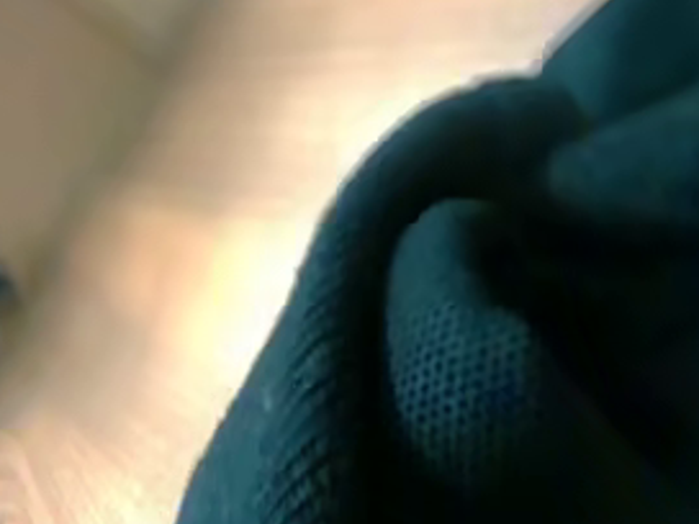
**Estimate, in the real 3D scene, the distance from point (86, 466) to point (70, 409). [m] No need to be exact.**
0.08 m

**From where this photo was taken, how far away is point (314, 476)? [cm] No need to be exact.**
6 cm

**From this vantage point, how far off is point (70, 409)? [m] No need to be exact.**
0.79 m

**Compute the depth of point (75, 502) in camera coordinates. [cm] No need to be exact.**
71 cm

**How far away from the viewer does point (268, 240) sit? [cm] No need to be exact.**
67 cm

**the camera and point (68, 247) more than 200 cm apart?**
No

